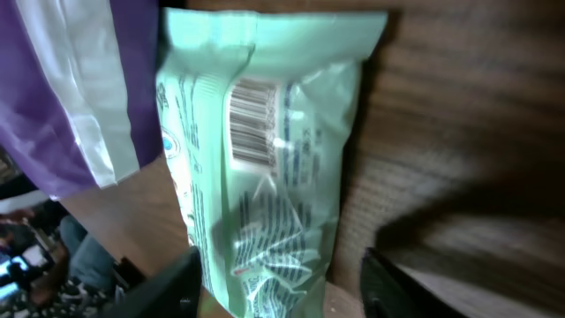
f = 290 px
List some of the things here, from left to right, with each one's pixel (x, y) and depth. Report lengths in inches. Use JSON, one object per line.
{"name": "purple plastic packet", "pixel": [79, 112], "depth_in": 3.7}
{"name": "light green plastic packet", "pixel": [257, 111], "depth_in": 2.8}

